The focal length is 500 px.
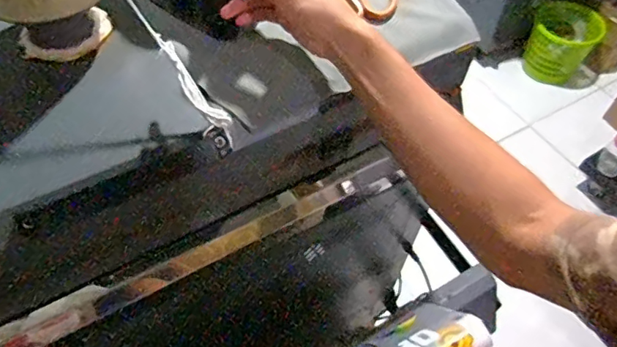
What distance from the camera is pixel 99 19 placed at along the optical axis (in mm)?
533

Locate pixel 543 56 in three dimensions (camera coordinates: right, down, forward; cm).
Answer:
(93.3, -46.6, 198.0)

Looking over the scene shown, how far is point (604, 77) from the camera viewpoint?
6.597 feet

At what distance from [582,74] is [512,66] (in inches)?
10.96

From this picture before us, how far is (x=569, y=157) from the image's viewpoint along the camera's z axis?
184.4cm

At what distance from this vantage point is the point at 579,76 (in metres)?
2.009

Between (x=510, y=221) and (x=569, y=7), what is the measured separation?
1.797 meters

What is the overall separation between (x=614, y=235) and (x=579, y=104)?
183.8 centimetres

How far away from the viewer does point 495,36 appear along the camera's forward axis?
196.1cm

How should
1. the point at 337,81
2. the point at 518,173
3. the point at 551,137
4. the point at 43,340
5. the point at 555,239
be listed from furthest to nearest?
the point at 551,137
the point at 43,340
the point at 337,81
the point at 518,173
the point at 555,239

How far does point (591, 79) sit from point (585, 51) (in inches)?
4.91

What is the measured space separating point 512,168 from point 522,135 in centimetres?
158.0

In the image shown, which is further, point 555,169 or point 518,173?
point 555,169

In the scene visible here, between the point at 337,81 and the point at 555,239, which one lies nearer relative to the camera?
the point at 555,239

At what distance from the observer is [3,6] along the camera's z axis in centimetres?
44.9

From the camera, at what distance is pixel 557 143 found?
185.5 cm

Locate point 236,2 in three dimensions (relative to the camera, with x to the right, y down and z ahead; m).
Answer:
(-0.072, -0.172, 0.494)

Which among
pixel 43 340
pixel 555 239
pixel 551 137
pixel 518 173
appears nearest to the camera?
pixel 555 239

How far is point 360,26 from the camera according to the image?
0.468 m

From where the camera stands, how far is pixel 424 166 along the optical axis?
0.467 metres

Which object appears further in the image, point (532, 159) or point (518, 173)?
point (532, 159)

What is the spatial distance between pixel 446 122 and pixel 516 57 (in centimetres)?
177.8

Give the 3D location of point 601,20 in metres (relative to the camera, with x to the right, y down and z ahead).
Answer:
(1.129, -0.593, 1.914)
